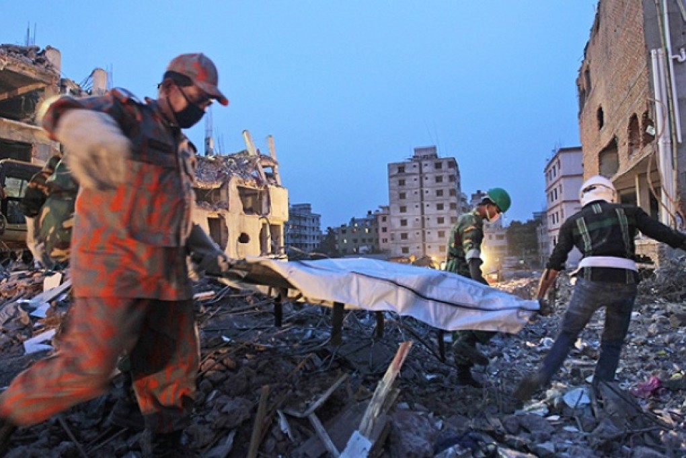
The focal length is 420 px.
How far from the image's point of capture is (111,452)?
2.33m

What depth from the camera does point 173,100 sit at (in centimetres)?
206

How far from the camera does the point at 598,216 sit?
3422 mm

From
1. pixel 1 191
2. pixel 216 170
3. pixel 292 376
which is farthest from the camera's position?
pixel 216 170

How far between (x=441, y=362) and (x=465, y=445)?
6.26 ft

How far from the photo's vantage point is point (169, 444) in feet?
7.10

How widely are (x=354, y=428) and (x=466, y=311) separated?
985 mm

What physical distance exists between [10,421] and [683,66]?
1399cm

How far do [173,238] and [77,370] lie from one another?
647 mm

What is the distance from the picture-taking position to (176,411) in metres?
2.13

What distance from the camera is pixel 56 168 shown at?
2273mm

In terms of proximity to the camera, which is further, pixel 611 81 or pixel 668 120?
pixel 611 81

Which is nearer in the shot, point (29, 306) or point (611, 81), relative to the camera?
point (29, 306)

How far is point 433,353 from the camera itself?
15.0ft

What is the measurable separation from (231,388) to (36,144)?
23.5 metres

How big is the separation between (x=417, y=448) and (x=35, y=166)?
43.7 ft

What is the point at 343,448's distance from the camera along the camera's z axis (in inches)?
94.9

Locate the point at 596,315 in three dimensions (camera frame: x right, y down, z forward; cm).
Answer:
(487, 166, 814)

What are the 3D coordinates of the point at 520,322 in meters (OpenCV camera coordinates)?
(1.11, 0.58, 2.64)

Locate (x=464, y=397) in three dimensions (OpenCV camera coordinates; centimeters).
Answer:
(102, 141, 357)

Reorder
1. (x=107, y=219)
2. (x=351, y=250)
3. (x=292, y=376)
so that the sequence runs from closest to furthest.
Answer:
(x=107, y=219) → (x=292, y=376) → (x=351, y=250)

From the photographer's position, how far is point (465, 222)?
14.3ft

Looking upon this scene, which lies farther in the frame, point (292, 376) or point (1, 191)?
point (1, 191)
